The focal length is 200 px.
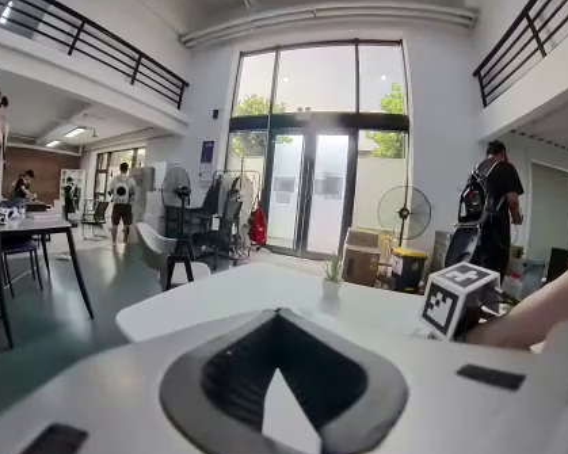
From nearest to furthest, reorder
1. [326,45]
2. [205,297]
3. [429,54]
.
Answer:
[205,297]
[429,54]
[326,45]

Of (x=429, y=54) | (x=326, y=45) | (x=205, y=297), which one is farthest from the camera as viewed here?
(x=326, y=45)

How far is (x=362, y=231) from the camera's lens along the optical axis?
3.016 metres

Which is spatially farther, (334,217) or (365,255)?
(334,217)

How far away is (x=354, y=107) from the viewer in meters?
3.193

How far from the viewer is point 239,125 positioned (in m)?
3.694

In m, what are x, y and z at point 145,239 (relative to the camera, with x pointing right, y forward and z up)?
(-0.881, 1.150, -0.090)

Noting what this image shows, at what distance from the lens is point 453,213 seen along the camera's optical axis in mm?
2676

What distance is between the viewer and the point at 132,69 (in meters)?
2.407

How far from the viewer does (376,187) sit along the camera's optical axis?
3262mm

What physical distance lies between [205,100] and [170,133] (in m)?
1.006

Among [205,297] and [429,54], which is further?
[429,54]

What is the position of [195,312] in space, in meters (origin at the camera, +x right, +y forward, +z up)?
(-0.186, 0.400, -0.185)

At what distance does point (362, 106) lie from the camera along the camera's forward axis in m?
3.155

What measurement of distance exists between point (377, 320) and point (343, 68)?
14.075 ft

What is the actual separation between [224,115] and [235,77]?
96.0 centimetres

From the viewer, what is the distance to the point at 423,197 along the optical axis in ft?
8.776

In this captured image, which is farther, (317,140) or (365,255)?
(317,140)

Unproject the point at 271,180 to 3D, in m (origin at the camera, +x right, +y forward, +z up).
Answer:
(-0.224, 3.717, 0.859)

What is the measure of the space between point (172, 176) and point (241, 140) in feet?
5.057

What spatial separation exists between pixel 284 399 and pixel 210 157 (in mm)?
3956

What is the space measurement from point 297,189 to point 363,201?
3.860 ft

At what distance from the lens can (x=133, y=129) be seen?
143.11 inches
